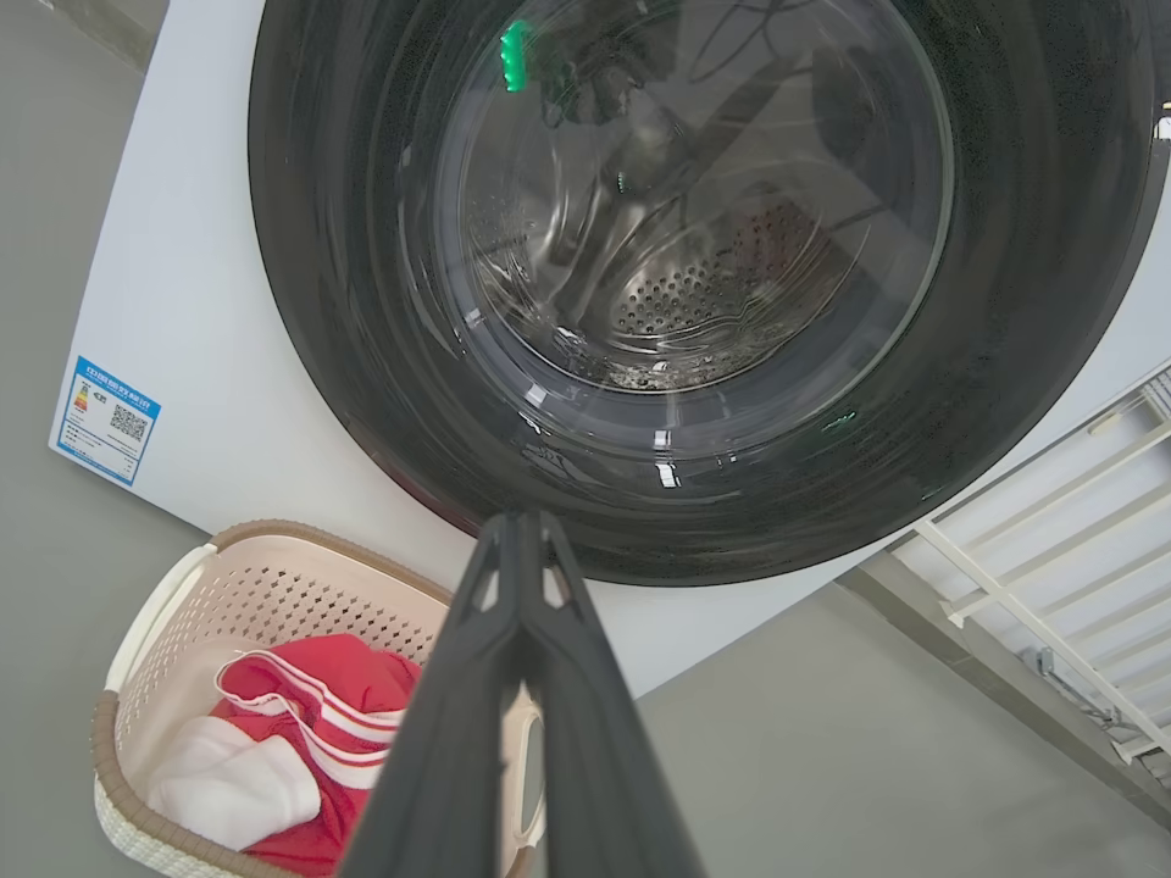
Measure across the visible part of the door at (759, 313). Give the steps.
Actual size ≈ 46.0 cm
Opposite edges: (279, 313), (1117, 313)
Size in pixels = 1117 − 279 = 838 px
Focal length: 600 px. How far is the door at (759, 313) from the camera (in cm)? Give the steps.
Distance from the camera = focal length × actual size / size in pixels = 600 × 46.0 / 838 = 32.9 cm
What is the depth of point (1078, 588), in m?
1.308
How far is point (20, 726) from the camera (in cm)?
36.3
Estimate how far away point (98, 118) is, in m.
0.828
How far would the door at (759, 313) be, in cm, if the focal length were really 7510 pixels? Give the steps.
Distance from the camera = focal length × actual size / size in pixels = 7510 × 46.0 / 838 = 412.2 cm
